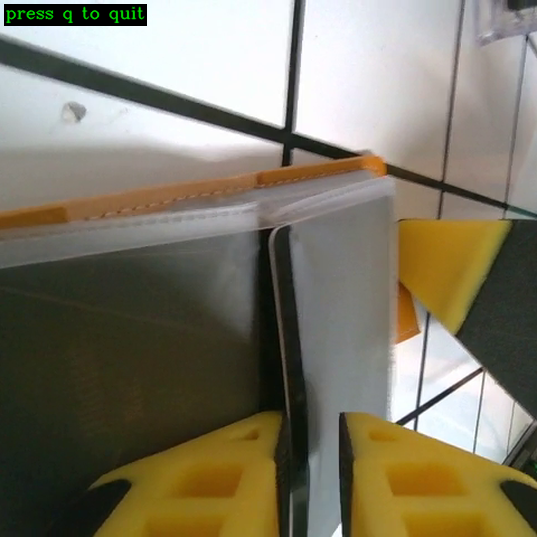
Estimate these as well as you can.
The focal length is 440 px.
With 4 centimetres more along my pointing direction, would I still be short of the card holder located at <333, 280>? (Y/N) N
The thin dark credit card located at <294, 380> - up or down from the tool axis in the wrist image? Up
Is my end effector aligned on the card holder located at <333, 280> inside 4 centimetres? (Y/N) Y
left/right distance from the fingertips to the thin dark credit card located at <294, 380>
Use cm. Left 0.4 centimetres
